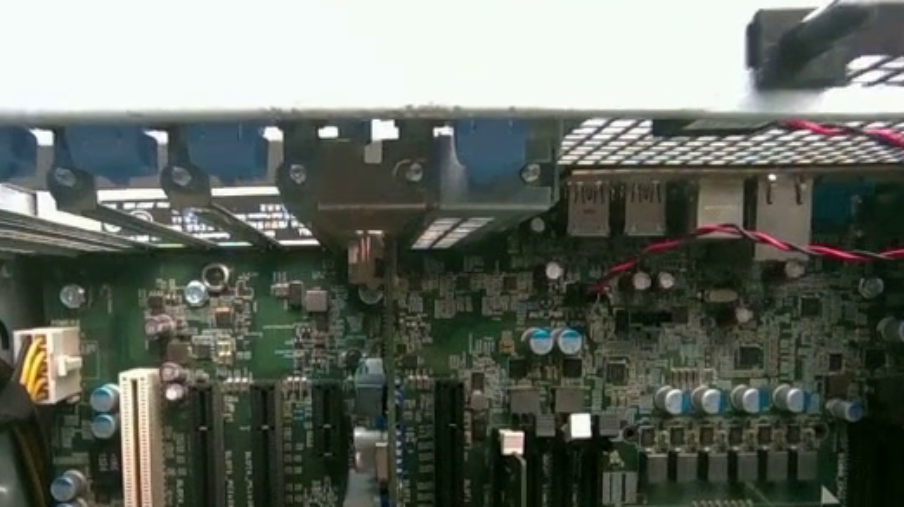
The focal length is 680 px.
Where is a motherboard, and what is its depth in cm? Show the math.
Position in the image: (589, 436)
Edge pixels: (56, 408), (848, 448)
Apparent span = √((848 − 56)² + (448 − 408)²) = 793 px
Real span ≈ 27.3 cm
Depth = focal length × real span / apparent span = 680 × 27.3 / 793 = 23.4 cm
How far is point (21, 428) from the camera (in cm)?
22.1
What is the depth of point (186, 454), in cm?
23.1
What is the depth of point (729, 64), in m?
0.079
